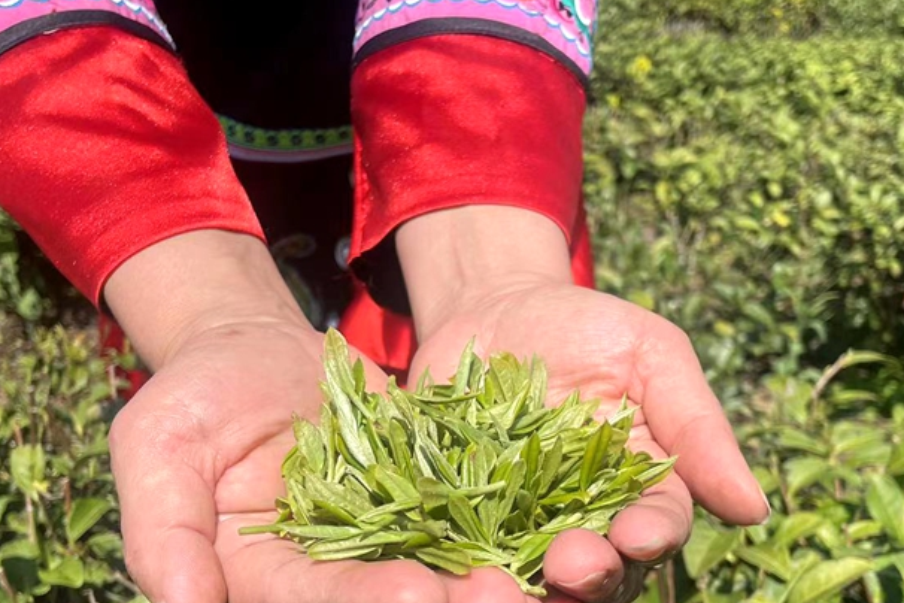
- the handful of tea leaves end-to-end length: 14 cm.
